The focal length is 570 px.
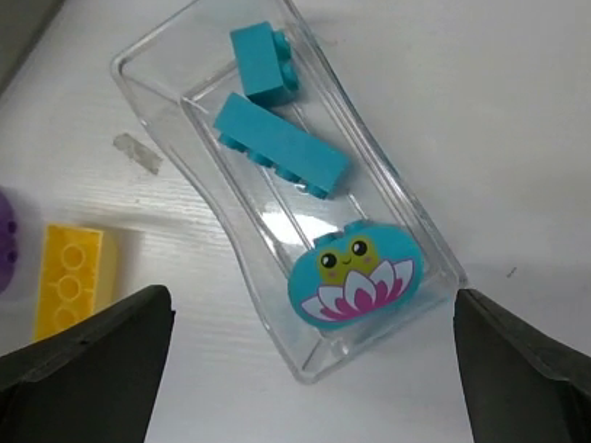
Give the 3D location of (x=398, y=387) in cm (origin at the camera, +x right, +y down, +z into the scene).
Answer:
(5.2, 8.4, 28.5)

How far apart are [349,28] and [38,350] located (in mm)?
237

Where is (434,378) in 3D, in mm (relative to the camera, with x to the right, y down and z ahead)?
(70, 79, 282)

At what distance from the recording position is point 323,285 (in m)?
0.259

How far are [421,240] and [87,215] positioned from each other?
179 millimetres

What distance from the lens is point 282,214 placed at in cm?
29.7

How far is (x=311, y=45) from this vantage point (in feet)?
0.949

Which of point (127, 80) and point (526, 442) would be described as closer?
point (526, 442)

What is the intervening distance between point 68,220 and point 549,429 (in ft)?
0.943

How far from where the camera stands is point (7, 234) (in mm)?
314

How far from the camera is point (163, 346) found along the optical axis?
147mm

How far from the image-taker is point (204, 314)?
0.304 metres

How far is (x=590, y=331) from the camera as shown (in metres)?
0.269

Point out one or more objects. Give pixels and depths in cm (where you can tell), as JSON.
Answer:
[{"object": "frog", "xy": [353, 279], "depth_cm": 25.6}, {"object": "small yellow brick", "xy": [76, 279], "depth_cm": 29.5}, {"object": "clear container", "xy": [167, 44]}]

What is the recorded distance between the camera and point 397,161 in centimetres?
28.7

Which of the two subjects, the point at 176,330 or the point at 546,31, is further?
the point at 176,330

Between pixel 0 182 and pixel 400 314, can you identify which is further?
pixel 0 182

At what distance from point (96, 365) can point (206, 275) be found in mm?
197
